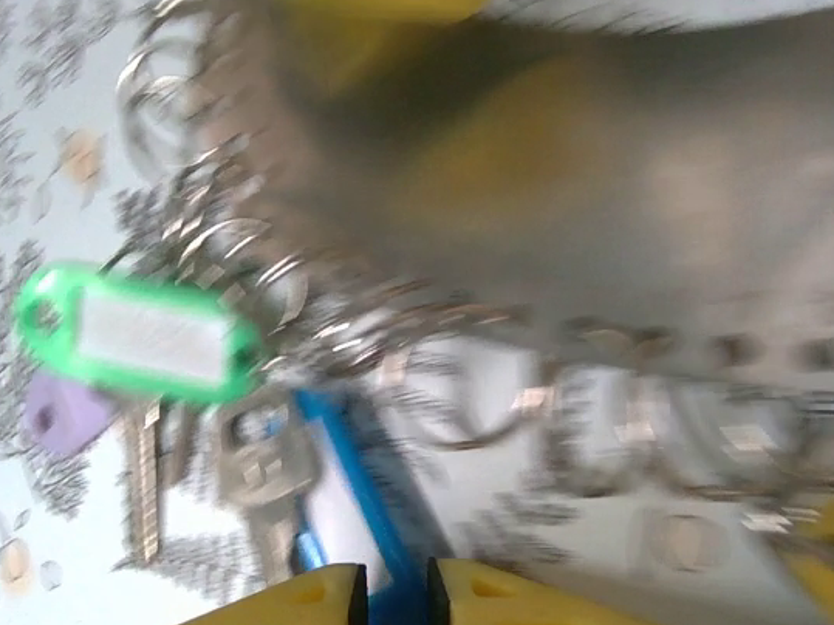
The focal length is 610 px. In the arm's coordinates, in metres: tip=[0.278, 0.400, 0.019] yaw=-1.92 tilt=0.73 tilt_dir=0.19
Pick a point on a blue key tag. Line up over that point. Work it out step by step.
Blue key tag: pixel (355, 532)
Spot straight below the gripper: (403, 587)
Offset right in the picture ~ -0.010 m
Offset up in the picture ~ 0.008 m
Picture right, in the arm's axes = (cos(yaw), sin(yaw)) = (cos(-1.92), sin(-1.92)) = (-0.342, -0.940)
Picture up, in the arm's axes = (-sin(yaw), cos(yaw)) = (0.940, -0.342)
Move = offset right * picture right + offset up * picture up = -0.010 * (-0.342, -0.940) + 0.008 * (0.940, -0.342) = (0.011, 0.007) m
Goal = tip + move = (0.278, 0.400) + (0.011, 0.007) = (0.289, 0.407) m
Length of the move = sqrt(0.011**2 + 0.007**2) = 0.013 m
Lined up to begin with (within 0.02 m)? 0.013 < 0.02, so yes
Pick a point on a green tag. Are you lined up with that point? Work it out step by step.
Green tag: pixel (144, 333)
Spot straight below the gripper: (403, 587)
Offset right in the picture ~ -0.048 m
Offset up in the picture ~ 0.044 m
Picture right, in the arm's axes = (cos(yaw), sin(yaw)) = (cos(-1.92), sin(-1.92)) = (-0.342, -0.940)
Picture up, in the arm's axes = (-sin(yaw), cos(yaw)) = (0.940, -0.342)
Move = offset right * picture right + offset up * picture up = -0.048 * (-0.342, -0.940) + 0.044 * (0.940, -0.342) = (0.058, 0.030) m
Goal = tip + move = (0.278, 0.400) + (0.058, 0.030) = (0.336, 0.430) m
Length of the move = sqrt(0.058**2 + 0.030**2) = 0.065 m
Lined up (within 0.02 m)? 0.065 >= 0.02, so no
